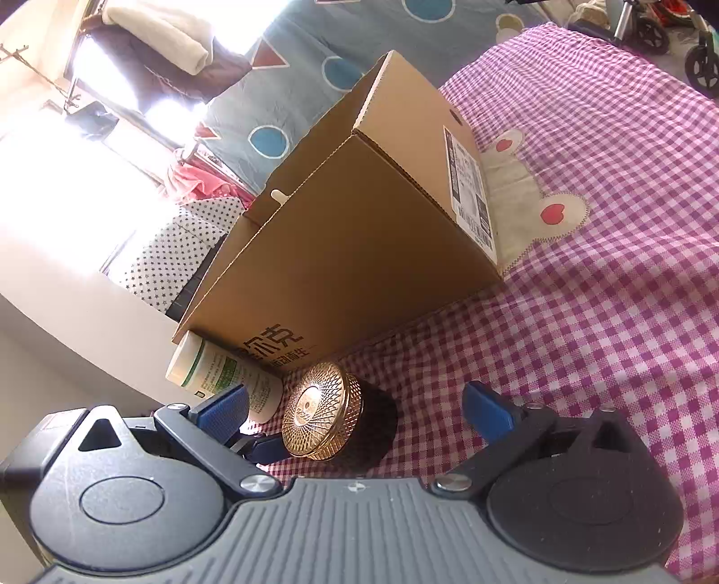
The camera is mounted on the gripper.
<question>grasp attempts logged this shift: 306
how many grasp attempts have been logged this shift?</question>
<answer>306 grasp attempts have been logged this shift.</answer>
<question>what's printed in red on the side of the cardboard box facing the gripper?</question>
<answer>The printing on that side is black, not red.</answer>
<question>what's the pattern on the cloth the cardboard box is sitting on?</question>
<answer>It's a small gingham check in pinkish purple and white.</answer>
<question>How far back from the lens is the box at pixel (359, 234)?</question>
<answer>About 0.157 meters</answer>
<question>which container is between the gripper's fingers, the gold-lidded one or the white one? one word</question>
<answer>Gold-lidded.</answer>
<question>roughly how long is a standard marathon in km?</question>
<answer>A marathon is about 42.2 km.</answer>
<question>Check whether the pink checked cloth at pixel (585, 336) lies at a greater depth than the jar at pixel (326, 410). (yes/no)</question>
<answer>No</answer>
